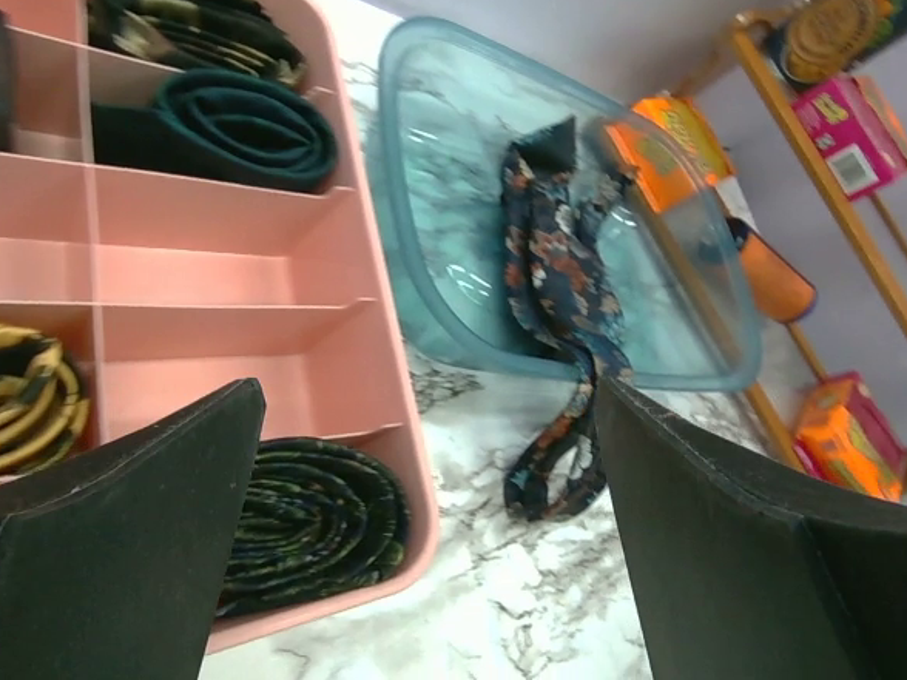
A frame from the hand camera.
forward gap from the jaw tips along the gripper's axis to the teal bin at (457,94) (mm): 398
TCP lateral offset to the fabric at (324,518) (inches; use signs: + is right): -1.8
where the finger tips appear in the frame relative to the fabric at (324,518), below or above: above
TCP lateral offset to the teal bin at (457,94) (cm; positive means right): 1.3
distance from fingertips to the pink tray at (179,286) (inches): 8.2
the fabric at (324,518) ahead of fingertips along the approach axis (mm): 13
